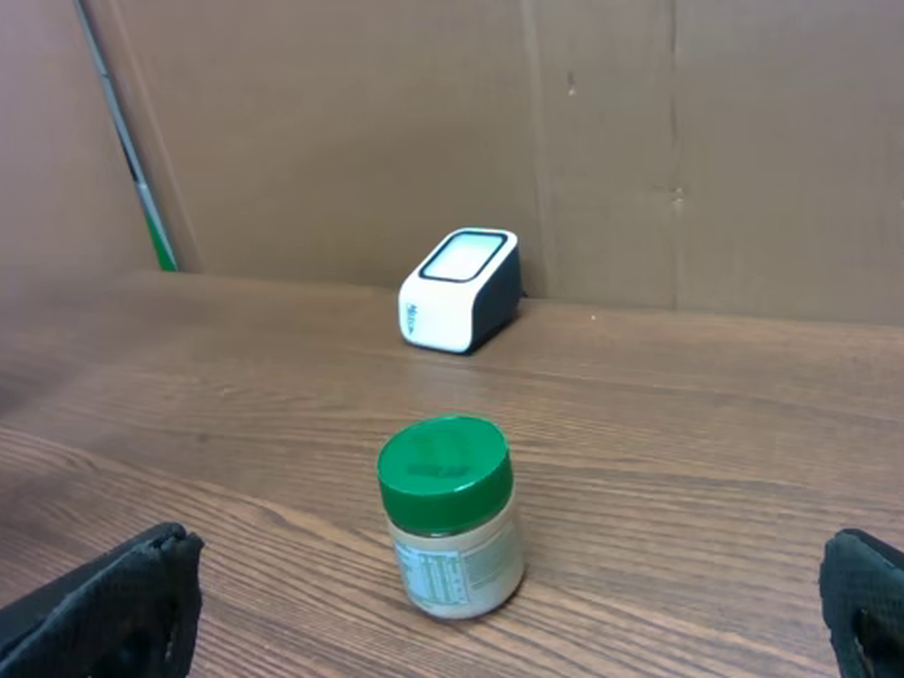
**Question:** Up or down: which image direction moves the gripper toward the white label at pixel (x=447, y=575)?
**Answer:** down

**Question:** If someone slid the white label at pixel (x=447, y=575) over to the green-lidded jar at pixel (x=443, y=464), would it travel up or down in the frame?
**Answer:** up

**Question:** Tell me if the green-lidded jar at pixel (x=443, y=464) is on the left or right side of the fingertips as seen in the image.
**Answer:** left

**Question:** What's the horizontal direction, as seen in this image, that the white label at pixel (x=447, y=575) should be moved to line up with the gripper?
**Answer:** right

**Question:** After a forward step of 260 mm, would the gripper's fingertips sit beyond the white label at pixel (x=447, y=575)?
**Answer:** Yes

